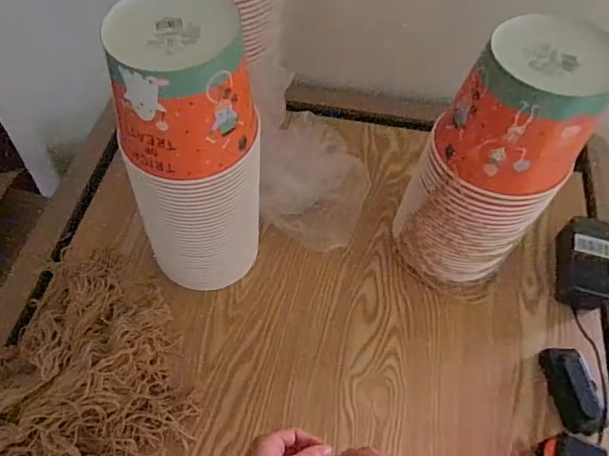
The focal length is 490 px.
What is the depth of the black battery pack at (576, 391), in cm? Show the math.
Opposite edges: (554, 347), (592, 434)
True size ~ 12.2 cm
Size in the image = sqrt((592 - 554)**2 + (434 - 347)**2) = 95 px
Distance = focal length * true size / size in the image = 490 * 12.2 / 95 = 62.9 cm
